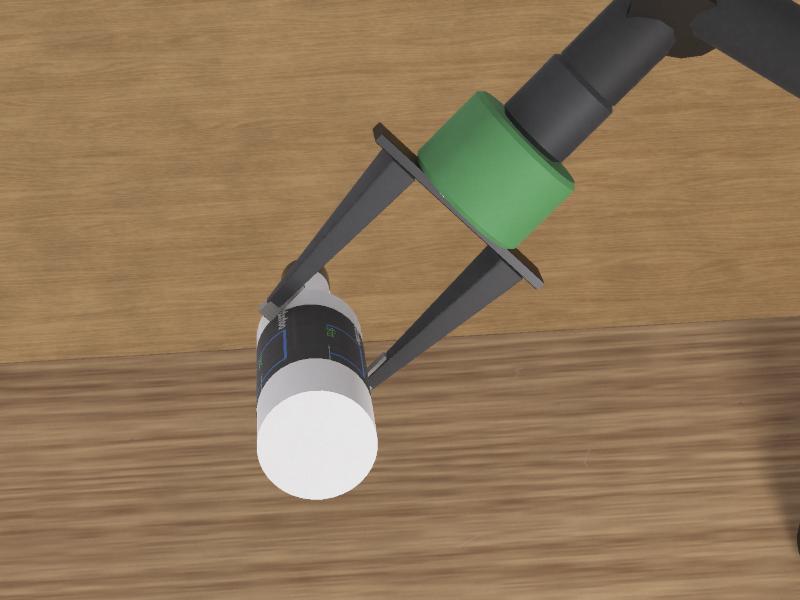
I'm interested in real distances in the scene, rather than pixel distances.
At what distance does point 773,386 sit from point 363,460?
336mm

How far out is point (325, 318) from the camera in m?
0.926

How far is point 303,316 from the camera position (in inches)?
36.46

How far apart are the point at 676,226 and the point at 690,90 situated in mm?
191

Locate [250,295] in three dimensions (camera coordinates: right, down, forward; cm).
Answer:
(-16.1, -0.5, 184.0)

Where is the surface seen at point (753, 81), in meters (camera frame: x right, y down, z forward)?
(0.410, -0.254, 1.983)

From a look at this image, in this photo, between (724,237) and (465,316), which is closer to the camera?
(465,316)

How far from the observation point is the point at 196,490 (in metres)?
1.039

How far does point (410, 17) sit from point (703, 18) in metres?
1.195

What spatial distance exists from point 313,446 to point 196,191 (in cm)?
109.8

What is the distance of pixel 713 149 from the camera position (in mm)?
1933

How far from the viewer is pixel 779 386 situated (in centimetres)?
107.2

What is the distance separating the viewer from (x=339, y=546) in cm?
101.9

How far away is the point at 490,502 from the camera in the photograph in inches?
40.66

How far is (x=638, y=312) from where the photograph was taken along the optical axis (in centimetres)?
182.4

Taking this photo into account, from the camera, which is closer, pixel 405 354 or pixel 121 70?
pixel 405 354

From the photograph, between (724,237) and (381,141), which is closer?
(381,141)
